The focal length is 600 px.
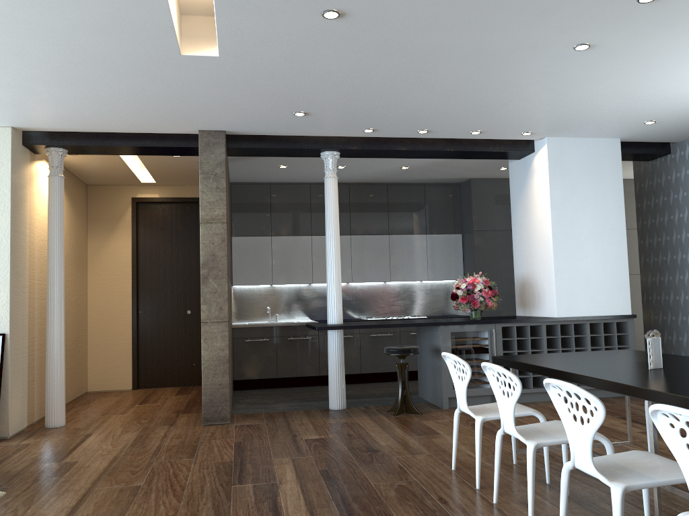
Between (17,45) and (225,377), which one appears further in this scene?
(225,377)

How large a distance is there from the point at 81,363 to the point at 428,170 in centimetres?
552

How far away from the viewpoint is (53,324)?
6145 millimetres

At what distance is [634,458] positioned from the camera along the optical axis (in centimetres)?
271

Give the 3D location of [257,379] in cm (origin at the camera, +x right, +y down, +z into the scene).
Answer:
(-121, 170, 829)

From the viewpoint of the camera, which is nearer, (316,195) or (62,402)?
(62,402)

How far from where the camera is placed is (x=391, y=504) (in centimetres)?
350

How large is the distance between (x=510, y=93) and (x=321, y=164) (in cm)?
313

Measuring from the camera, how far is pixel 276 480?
4.05 m

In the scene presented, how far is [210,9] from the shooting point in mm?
4244

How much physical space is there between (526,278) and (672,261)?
6.06ft

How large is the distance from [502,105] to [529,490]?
3742 mm

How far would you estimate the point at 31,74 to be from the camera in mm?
4548

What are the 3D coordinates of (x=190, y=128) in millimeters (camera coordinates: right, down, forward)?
(-1574, -1320, 6080)

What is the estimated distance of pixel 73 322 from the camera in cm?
788

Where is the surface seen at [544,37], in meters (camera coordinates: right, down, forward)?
(1.40, -1.54, 4.18)

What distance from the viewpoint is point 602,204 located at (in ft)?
22.6

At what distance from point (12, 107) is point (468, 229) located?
20.6 ft

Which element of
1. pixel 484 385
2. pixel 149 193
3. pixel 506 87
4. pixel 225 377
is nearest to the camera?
pixel 506 87

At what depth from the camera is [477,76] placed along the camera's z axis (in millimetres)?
4871

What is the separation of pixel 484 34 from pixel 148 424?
4.80 meters

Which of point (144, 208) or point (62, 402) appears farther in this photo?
point (144, 208)

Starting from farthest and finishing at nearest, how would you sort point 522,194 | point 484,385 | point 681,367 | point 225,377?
point 522,194 → point 484,385 → point 225,377 → point 681,367
